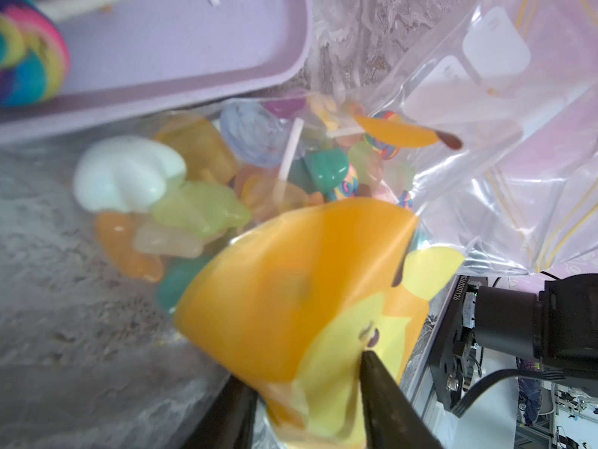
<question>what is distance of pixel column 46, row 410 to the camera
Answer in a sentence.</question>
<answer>The depth of pixel column 46, row 410 is 65 millimeters.</answer>
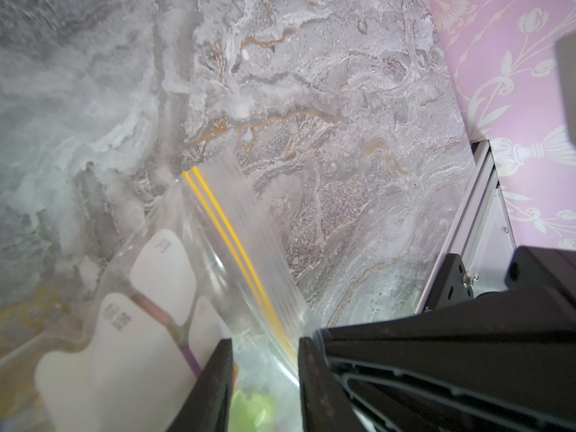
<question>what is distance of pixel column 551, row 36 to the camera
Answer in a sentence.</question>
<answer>The depth of pixel column 551, row 36 is 303 millimeters.</answer>
